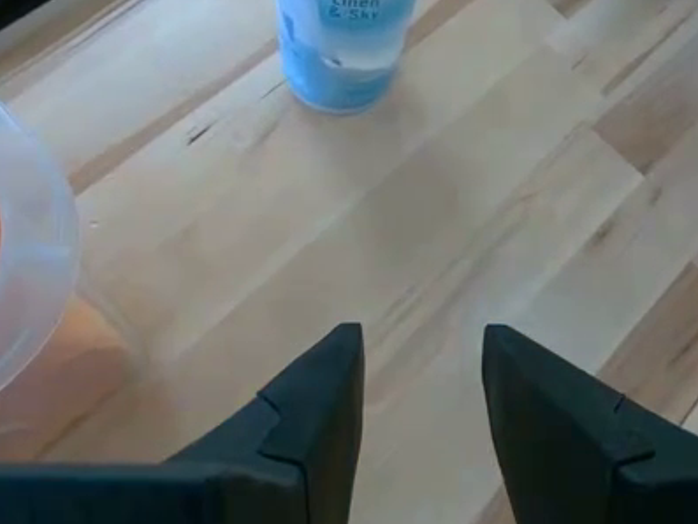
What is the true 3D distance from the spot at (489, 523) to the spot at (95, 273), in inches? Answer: approx. 7.9 inches
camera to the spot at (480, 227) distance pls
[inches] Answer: approx. 10.8 inches
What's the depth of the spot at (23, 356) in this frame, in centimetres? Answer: approx. 10.6 centimetres
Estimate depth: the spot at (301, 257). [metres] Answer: approx. 0.264 metres
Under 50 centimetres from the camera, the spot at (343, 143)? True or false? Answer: true
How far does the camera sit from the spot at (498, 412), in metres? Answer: approx. 0.093 metres
